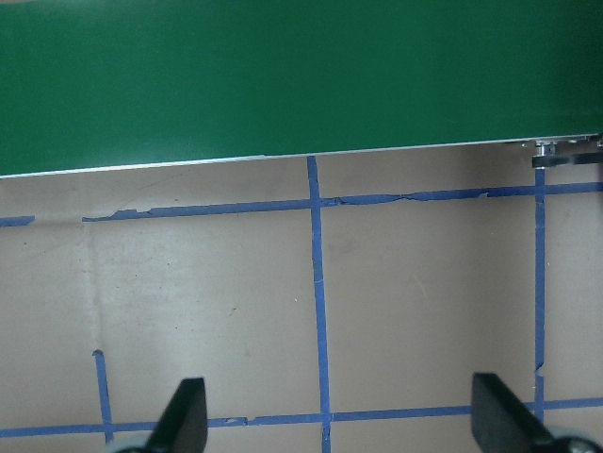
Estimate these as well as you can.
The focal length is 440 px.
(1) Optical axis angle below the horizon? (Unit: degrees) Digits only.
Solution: 84
